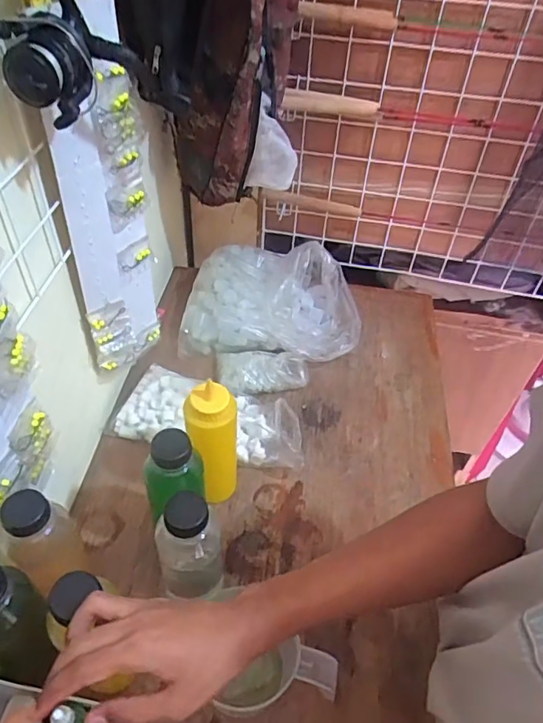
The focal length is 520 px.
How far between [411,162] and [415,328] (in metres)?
0.27

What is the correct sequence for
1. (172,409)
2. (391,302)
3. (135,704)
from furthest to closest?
(391,302) → (172,409) → (135,704)

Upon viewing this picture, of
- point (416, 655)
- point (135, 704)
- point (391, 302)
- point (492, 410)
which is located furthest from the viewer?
point (492, 410)

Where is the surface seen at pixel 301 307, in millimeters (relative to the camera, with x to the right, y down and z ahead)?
(49, -90, 884)

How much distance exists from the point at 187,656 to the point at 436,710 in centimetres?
18.8

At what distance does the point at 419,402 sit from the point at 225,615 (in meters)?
0.52

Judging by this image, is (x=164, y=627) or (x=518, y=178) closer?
(x=164, y=627)

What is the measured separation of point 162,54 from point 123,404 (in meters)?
0.44

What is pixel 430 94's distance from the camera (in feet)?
2.51

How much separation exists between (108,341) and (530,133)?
2.205 feet

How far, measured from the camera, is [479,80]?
28.92 inches

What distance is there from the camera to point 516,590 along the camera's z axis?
318 millimetres

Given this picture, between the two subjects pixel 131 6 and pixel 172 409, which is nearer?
pixel 131 6

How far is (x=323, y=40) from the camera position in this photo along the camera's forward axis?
74.3 centimetres

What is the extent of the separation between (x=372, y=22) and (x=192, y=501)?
65.8 centimetres

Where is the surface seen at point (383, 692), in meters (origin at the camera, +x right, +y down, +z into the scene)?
(0.115, 0.339, 0.537)

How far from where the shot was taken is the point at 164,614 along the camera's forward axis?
14.71 inches

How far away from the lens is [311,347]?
2.678 feet

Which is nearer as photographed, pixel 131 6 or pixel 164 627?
pixel 164 627

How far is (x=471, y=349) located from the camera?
1119 mm

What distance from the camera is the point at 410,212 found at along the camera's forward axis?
91.8 cm

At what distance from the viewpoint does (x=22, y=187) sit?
1.554 feet

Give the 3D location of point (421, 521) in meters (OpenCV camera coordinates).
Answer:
(0.119, 0.127, 0.417)
